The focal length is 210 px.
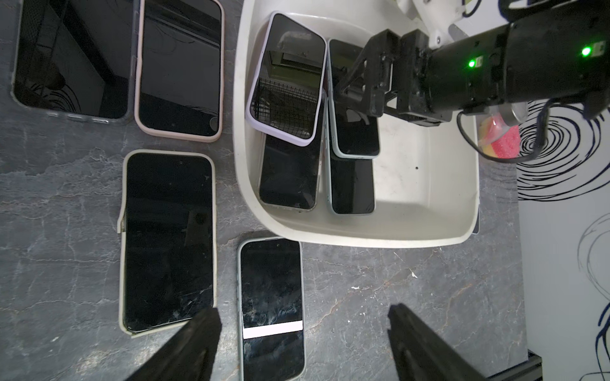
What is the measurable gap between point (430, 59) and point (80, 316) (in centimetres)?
37.4

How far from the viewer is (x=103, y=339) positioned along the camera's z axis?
0.178 meters

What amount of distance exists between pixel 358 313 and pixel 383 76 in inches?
10.95

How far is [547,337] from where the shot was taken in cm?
51.2

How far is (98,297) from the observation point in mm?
180

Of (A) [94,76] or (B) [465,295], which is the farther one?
(B) [465,295]

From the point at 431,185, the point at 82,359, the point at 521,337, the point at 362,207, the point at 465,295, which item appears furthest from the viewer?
the point at 521,337

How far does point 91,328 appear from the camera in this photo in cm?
17.6

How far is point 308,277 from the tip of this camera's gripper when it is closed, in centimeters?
18.1

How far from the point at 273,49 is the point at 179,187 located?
17.2 cm

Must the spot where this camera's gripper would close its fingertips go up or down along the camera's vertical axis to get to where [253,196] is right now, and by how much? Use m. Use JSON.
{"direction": "up", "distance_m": 0.048}

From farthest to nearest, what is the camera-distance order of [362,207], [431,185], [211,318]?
1. [431,185]
2. [362,207]
3. [211,318]

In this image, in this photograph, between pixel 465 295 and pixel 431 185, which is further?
pixel 465 295

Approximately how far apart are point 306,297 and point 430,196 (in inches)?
10.61

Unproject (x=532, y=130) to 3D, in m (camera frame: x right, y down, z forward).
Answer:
(0.637, -0.162, 0.589)

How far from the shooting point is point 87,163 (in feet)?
0.605

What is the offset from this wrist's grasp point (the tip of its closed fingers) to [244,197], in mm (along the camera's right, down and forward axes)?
(-44, -47, 67)

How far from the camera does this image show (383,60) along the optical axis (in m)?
0.205

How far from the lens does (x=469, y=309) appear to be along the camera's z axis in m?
0.412

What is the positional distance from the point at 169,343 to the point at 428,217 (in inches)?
14.90

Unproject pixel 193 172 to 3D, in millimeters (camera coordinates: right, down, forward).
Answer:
(-109, -18, 211)

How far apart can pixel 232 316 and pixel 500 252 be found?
23.04 inches

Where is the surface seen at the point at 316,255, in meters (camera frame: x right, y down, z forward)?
(0.017, 0.076, 0.276)

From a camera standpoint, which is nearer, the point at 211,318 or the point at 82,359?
the point at 211,318

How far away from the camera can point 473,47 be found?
0.177 metres

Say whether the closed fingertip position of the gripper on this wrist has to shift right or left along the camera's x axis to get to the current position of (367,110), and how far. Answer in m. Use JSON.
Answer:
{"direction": "right", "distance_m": 0.065}

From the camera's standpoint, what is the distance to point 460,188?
0.330 metres
